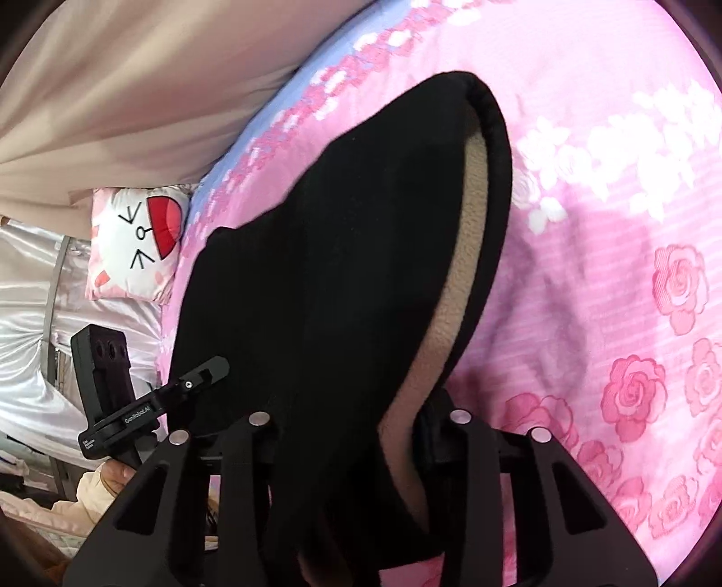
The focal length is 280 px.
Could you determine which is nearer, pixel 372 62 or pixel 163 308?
pixel 372 62

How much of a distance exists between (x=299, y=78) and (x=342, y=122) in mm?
220

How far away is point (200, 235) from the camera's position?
49.5cm

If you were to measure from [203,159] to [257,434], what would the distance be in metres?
0.672

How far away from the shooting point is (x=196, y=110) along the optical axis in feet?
1.164

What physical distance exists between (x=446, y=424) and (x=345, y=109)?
22.3 cm

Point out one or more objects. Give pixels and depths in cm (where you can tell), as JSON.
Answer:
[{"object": "pink floral sheet", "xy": [609, 226]}, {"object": "cat-face cushion", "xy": [136, 244], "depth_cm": 57.4}]

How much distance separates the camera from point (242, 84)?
0.334 m

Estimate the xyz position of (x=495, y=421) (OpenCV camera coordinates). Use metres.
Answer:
(0.055, 0.050, 0.095)

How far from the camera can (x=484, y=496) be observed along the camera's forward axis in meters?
0.046

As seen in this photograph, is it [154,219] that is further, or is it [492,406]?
[154,219]

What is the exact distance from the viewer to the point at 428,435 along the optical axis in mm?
69

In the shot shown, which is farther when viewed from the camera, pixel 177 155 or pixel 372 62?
pixel 177 155

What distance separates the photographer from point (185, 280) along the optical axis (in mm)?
521

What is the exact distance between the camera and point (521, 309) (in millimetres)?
95

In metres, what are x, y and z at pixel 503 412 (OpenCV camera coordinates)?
(0.057, 0.046, 0.094)

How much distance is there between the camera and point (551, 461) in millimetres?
52

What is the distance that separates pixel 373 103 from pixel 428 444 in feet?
0.660
